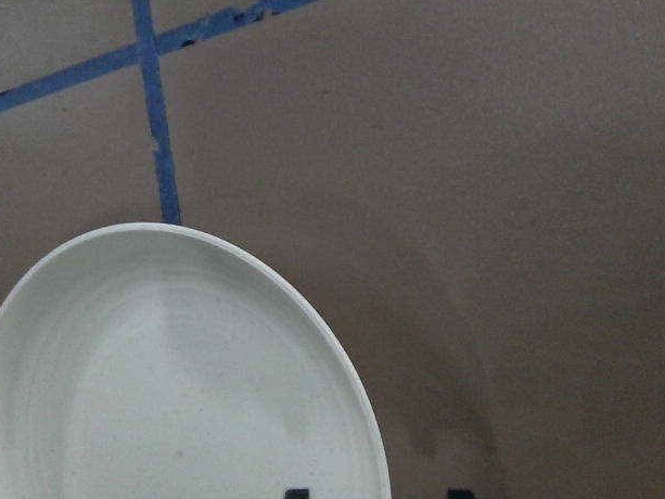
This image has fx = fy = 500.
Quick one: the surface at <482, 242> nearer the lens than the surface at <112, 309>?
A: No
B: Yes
B
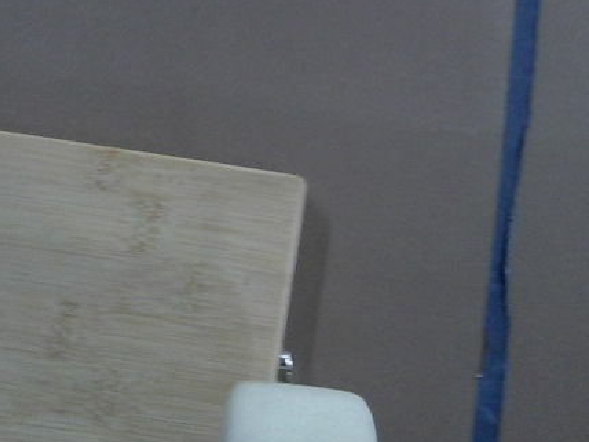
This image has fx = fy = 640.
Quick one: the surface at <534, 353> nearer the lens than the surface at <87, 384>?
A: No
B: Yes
A
